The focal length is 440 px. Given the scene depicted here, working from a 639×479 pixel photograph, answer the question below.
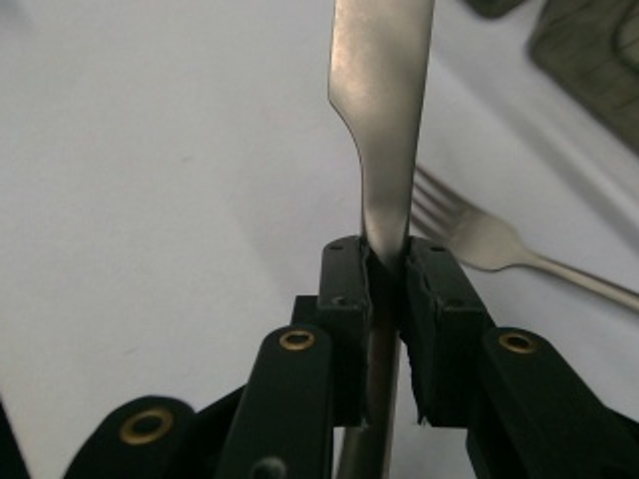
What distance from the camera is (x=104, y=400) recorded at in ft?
0.54

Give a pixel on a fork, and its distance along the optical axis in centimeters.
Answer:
(504, 250), 16.4 centimeters

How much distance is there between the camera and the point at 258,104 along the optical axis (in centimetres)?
20.2

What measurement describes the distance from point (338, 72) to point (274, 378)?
0.06 meters

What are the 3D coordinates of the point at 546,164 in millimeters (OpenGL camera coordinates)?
(94, 31, -175)

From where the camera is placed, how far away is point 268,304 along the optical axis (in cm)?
16.9

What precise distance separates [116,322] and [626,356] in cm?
18.9

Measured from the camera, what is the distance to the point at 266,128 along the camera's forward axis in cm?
19.7

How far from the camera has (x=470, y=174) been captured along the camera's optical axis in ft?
0.58

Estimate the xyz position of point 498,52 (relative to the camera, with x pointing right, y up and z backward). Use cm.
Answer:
(8.3, 8.6, -19.6)

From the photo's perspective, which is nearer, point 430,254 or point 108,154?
point 430,254

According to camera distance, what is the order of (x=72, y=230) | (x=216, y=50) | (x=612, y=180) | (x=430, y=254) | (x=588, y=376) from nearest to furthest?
(x=430, y=254)
(x=588, y=376)
(x=612, y=180)
(x=72, y=230)
(x=216, y=50)

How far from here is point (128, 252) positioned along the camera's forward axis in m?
0.18

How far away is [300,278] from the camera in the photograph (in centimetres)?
17.1

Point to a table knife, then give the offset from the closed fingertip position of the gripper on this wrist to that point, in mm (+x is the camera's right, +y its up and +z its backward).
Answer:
(380, 120), offset (-1, 31, 23)

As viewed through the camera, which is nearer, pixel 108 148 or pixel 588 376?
pixel 588 376

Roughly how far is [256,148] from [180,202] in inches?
1.58

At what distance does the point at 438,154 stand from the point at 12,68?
219mm

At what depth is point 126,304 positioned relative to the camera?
17.6 cm
